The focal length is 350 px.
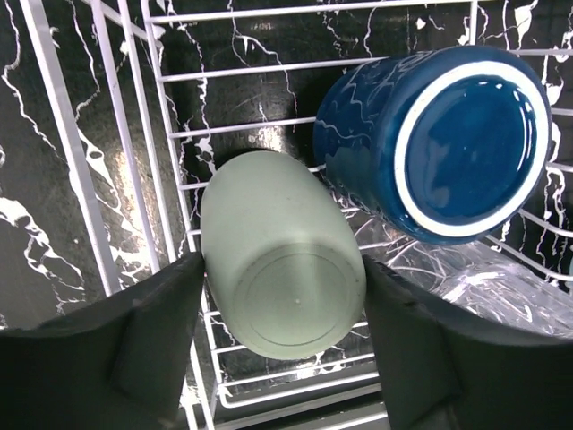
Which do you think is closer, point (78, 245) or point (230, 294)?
point (230, 294)

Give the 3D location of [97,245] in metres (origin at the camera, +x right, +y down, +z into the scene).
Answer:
(-0.064, 0.009, 0.116)

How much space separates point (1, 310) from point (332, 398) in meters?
0.253

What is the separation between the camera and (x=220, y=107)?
22.0 centimetres

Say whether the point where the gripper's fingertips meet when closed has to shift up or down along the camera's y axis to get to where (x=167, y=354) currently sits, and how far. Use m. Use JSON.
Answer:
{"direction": "down", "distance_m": 0.021}

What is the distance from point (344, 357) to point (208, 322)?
117 millimetres

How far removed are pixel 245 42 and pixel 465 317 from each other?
0.648 feet

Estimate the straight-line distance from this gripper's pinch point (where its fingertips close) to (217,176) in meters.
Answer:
0.066

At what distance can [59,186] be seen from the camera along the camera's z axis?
21.3 centimetres

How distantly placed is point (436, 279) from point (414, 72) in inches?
3.67

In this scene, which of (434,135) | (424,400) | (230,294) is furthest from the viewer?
(434,135)

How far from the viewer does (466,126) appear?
139 mm

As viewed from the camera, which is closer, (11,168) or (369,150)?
(369,150)

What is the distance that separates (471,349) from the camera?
0.065m

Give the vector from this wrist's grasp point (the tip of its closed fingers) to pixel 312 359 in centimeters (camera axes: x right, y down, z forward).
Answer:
(2.1, 9.5, 13.1)

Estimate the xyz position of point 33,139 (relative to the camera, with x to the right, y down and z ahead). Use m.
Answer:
(-0.150, -0.047, 0.204)

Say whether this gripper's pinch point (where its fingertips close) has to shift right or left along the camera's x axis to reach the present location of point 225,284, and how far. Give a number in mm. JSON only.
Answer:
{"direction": "left", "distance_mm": 19}

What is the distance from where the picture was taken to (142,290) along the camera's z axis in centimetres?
10.0

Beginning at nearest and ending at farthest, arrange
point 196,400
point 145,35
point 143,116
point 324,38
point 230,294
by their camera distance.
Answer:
point 230,294 < point 143,116 < point 145,35 < point 324,38 < point 196,400

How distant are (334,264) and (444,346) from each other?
47 millimetres

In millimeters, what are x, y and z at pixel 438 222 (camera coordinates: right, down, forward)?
(62, 2, 144)

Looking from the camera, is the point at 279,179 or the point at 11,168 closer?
the point at 279,179

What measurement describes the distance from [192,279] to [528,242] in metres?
0.293

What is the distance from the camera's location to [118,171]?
8.57 inches

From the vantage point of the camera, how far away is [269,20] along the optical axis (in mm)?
213

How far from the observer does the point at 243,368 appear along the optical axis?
10.64 inches

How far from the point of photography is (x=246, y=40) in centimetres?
21.3
